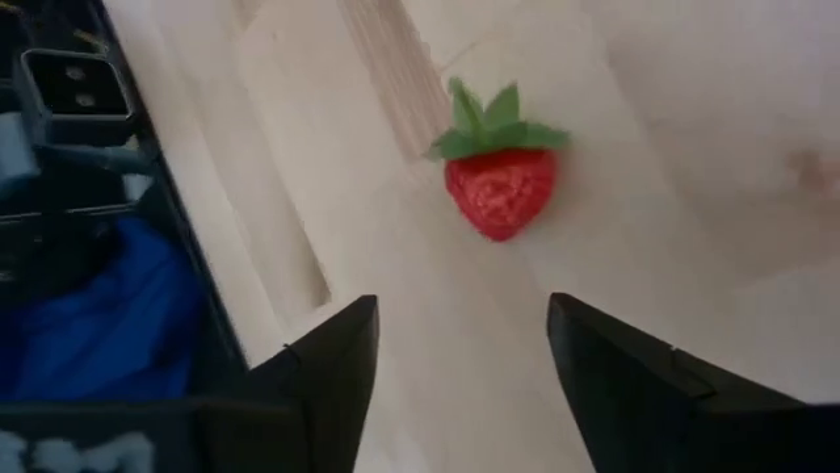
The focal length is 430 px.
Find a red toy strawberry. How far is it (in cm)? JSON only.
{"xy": [496, 149], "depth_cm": 11.1}
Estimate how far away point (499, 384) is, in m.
0.151
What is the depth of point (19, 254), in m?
0.511
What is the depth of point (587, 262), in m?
0.127
